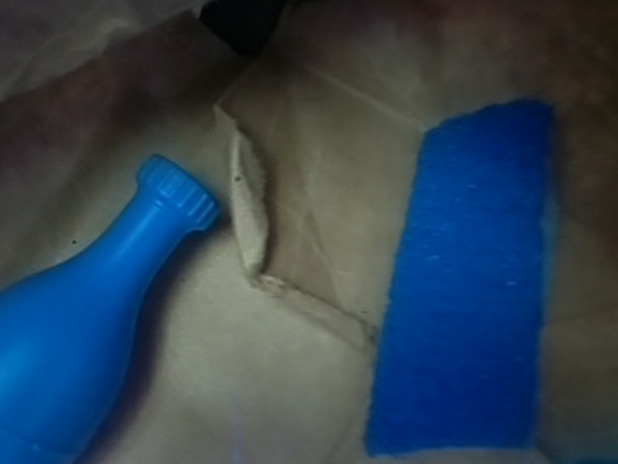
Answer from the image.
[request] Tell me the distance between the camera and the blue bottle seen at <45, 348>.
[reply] approx. 0.102 metres
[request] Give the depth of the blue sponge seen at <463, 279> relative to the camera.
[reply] approx. 0.102 metres
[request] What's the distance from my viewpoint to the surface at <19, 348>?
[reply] approx. 0.101 metres
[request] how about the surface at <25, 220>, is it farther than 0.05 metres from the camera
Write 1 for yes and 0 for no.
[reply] 1
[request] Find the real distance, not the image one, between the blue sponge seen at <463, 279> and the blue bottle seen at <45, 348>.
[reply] approx. 0.077 metres
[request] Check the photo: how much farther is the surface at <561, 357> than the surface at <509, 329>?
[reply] approx. 0.027 metres
